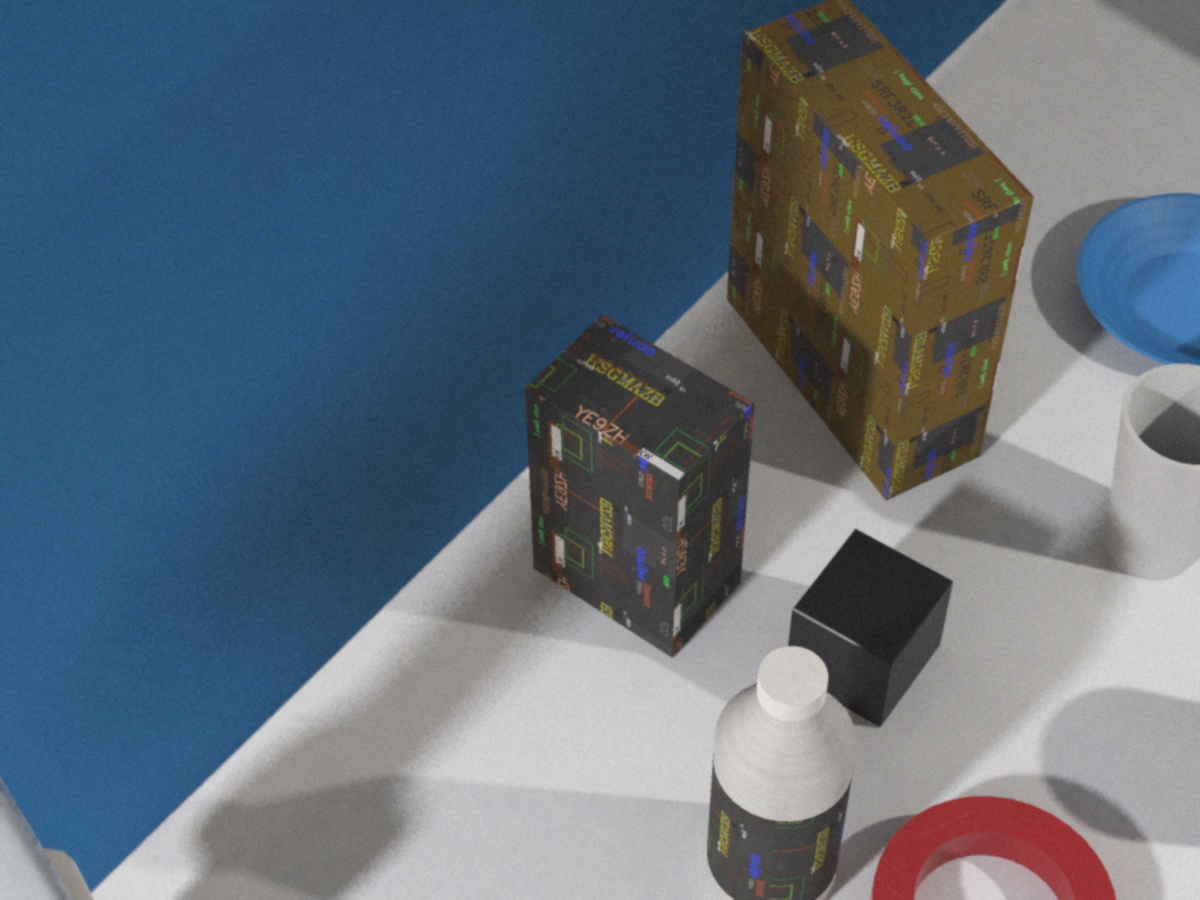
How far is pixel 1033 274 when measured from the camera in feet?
4.445

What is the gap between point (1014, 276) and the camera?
115.0 centimetres

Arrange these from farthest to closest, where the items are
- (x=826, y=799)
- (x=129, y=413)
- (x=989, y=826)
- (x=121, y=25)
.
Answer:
(x=121, y=25), (x=129, y=413), (x=989, y=826), (x=826, y=799)

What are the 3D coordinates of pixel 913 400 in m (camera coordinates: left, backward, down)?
(-0.164, -1.188, -0.026)

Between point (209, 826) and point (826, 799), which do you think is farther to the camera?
point (209, 826)

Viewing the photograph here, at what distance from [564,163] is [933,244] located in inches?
51.08

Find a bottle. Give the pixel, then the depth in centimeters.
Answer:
(780, 784), 99.6 centimeters

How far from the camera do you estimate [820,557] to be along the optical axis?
4.031 feet

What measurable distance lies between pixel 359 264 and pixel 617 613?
1.139 metres

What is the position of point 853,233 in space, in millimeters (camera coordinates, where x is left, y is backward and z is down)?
(-129, -1155, -110)

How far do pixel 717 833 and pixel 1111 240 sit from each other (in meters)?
0.488

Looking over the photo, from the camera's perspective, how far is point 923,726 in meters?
1.163

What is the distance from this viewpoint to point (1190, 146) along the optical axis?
142.1 cm

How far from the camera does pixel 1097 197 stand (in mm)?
1394

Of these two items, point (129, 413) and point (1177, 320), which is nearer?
point (1177, 320)

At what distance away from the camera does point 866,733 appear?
116.1 centimetres

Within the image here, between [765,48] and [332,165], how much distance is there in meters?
1.245

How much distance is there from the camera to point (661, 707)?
1.171 metres
